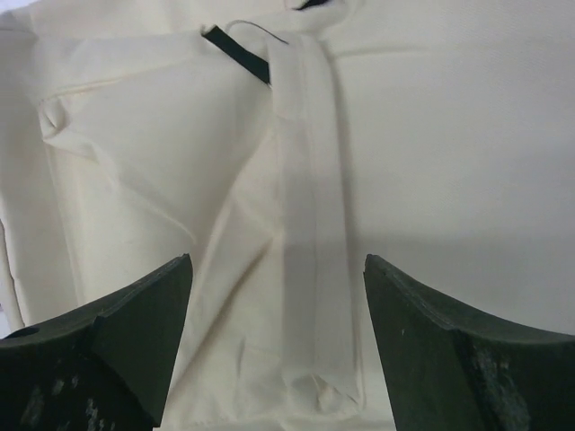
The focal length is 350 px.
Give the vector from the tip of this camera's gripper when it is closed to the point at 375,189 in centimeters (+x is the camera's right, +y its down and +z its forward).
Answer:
(5.3, -3.5, 4.9)

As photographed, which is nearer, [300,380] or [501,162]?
[501,162]

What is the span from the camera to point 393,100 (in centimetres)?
19.9

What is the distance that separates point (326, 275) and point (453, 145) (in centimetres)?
10.1

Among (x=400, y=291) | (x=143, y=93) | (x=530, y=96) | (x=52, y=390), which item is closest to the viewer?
(x=52, y=390)

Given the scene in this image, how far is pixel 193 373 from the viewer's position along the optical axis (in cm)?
22.5

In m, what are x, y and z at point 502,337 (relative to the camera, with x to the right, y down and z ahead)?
(0.038, 0.021, 0.063)

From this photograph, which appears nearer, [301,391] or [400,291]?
[400,291]

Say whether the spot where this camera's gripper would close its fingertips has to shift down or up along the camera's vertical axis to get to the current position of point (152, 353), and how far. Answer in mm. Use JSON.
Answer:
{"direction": "down", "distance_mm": 22}

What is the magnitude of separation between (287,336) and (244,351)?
32 mm

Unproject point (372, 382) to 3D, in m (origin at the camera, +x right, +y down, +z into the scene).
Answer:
(0.047, 0.095, 0.202)

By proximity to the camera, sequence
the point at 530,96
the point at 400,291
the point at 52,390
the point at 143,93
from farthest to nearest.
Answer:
the point at 143,93
the point at 530,96
the point at 400,291
the point at 52,390

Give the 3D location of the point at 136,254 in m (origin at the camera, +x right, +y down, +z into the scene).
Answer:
(-0.092, 0.022, 0.208)

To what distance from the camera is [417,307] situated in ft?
0.287

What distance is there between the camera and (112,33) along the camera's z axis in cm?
23.2

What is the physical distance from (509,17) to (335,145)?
11.6cm

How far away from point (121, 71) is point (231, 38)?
7.3 cm

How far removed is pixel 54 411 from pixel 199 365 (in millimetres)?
171

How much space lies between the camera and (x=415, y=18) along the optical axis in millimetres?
199

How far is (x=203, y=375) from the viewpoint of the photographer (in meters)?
0.226

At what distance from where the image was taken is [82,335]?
0.072 m

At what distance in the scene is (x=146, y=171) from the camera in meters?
0.202

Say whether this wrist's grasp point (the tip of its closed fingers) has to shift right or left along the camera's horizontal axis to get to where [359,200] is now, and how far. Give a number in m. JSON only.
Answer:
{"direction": "right", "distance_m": 0.045}

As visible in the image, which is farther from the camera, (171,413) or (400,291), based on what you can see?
(171,413)

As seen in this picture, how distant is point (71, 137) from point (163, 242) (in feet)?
0.265

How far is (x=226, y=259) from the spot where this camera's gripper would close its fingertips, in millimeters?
81

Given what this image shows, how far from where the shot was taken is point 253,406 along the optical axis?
0.230 m
